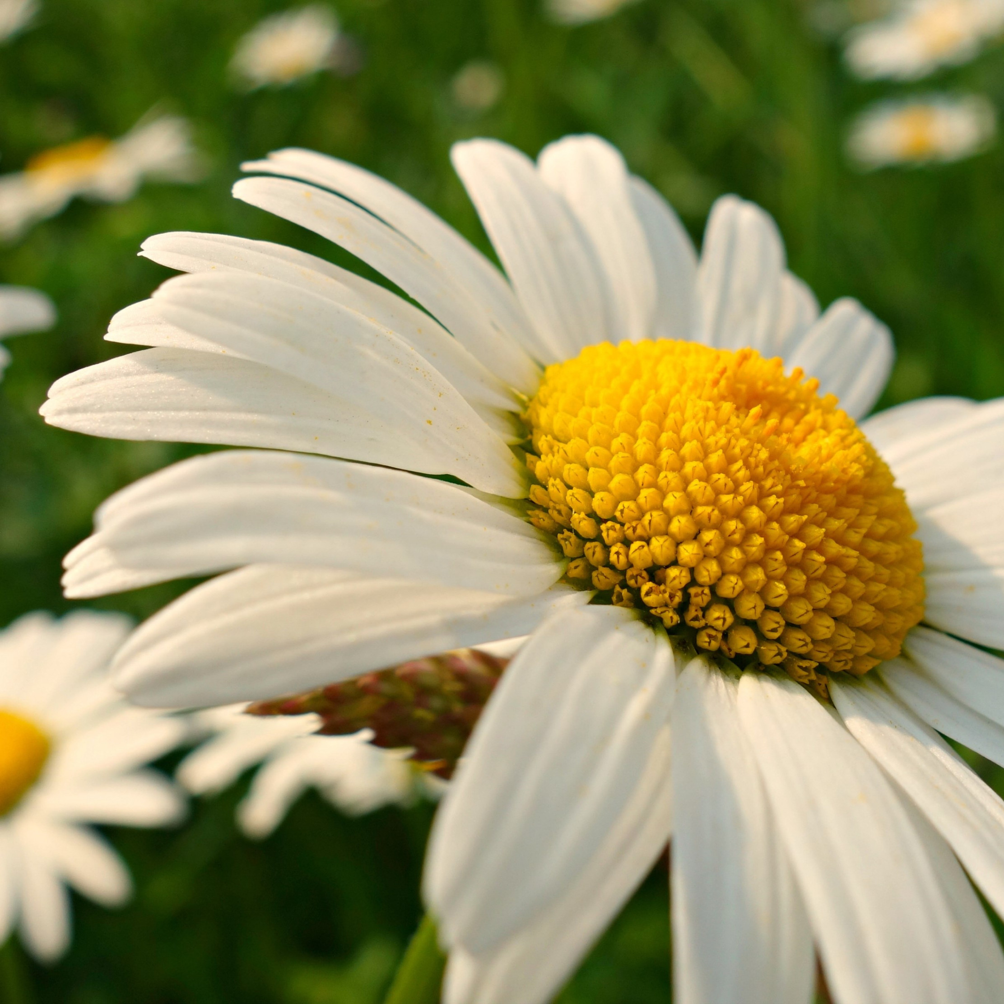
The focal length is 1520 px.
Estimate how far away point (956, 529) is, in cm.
6.9
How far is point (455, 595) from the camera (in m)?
0.05
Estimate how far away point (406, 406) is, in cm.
5.6
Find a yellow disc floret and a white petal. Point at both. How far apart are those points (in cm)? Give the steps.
Yellow disc floret: at (725, 506), depth ≈ 5.9 cm
White petal: at (318, 522), depth ≈ 4.9 cm
Offset in the image plane ≈ 1.5 cm
Depth offset = 5.9 - 4.9 = 1.0 cm
Straight-line distance = √(offset in the image plane² + depth offset²) = √(1.5² + 1.0²) = 1.8 cm
